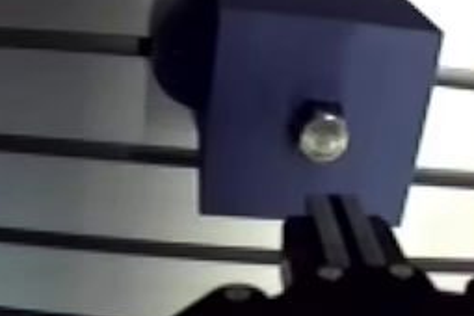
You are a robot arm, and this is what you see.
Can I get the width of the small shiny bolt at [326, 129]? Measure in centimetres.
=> Roughly 1.6 centimetres.
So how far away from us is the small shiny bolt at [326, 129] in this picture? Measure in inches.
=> The depth is 9.1 inches.
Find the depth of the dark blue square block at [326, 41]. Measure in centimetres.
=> That's 22.3 centimetres.
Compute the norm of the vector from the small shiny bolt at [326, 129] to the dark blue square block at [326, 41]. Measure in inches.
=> Approximately 1.1 inches.
